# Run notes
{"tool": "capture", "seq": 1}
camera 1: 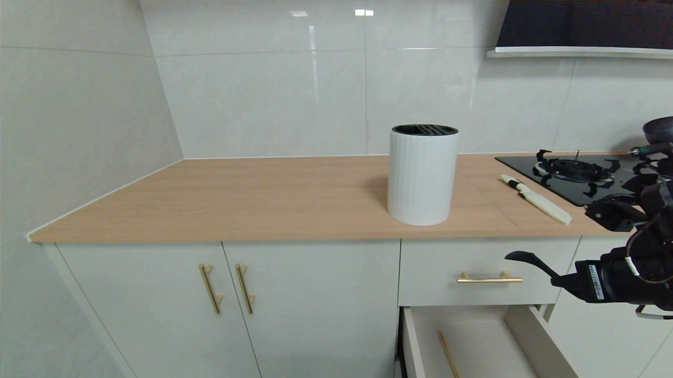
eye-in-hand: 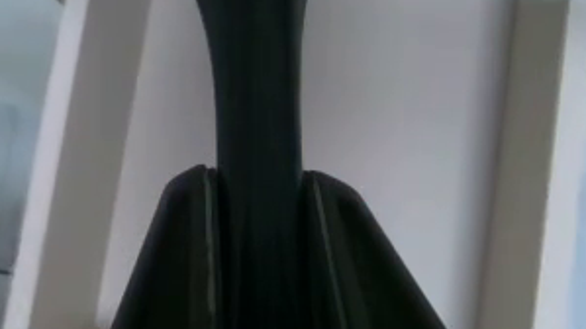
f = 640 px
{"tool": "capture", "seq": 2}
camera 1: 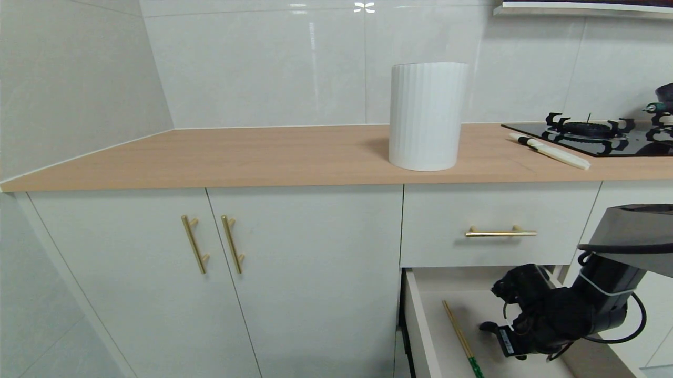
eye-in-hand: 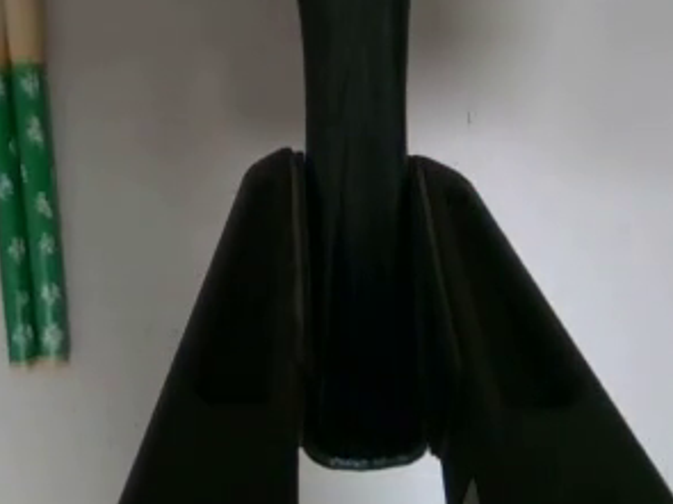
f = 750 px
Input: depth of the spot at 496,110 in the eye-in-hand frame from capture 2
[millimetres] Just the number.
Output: 186
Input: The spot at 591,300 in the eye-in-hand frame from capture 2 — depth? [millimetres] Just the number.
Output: 205
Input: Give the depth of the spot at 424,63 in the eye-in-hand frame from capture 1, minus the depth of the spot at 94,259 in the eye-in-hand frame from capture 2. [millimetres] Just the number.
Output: 373
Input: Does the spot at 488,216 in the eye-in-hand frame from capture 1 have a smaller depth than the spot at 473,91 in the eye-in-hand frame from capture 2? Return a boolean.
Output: False
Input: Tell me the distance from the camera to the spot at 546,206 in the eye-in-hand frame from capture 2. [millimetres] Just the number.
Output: 196
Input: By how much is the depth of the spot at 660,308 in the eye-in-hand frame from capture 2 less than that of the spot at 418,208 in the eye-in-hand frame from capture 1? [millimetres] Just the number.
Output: 359
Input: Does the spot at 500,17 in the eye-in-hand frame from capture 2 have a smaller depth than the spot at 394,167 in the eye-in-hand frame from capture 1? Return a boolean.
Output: True
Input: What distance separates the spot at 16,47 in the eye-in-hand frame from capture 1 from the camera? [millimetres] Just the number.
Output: 574
